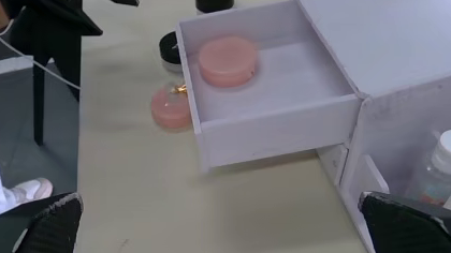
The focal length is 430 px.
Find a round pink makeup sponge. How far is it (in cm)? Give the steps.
Pixel: (227, 58)
Opposite edges: (199, 62), (256, 62)
Size in pixels = 256 - 199 = 57 px
True size ≈ 5.0 cm
Depth = focal length × true size / size in pixels = 430 × 5.0 / 57 = 37.7 cm
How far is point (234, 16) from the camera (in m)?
0.386
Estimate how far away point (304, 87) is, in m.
0.362
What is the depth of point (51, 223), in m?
0.081
